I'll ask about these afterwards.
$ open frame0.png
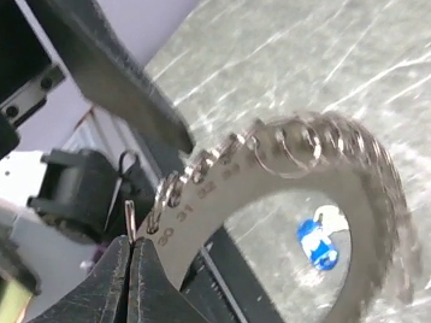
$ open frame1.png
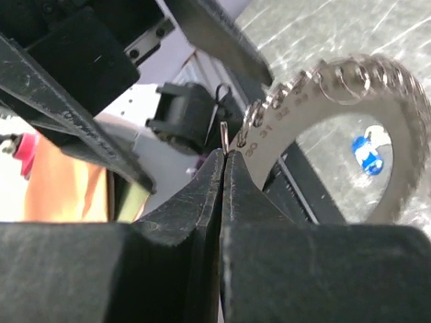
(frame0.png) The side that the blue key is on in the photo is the right.
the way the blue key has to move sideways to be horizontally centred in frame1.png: left.
